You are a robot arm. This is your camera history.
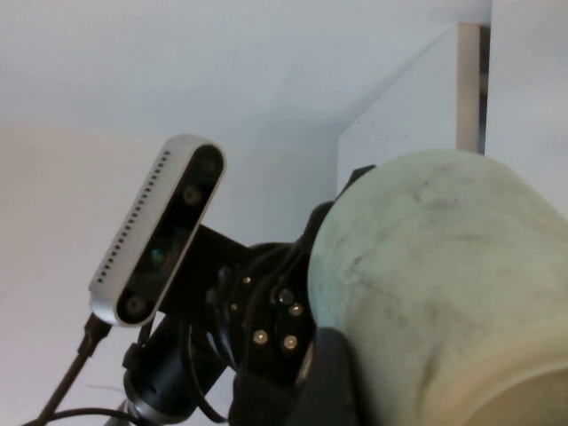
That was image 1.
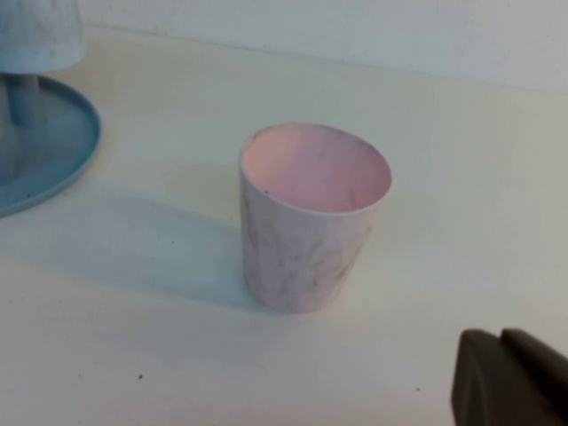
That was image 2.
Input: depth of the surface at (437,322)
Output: approx. 328 mm
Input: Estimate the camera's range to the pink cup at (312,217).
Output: approx. 245 mm
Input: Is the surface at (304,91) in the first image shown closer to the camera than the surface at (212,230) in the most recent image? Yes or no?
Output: no
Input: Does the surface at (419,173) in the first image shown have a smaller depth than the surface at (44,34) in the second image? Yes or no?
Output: yes
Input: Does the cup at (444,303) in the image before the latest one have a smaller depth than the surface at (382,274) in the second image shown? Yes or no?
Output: yes
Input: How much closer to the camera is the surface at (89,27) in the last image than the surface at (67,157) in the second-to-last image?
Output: 824 mm
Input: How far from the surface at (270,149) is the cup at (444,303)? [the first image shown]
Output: approx. 1435 mm
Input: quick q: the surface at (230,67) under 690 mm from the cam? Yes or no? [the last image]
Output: yes
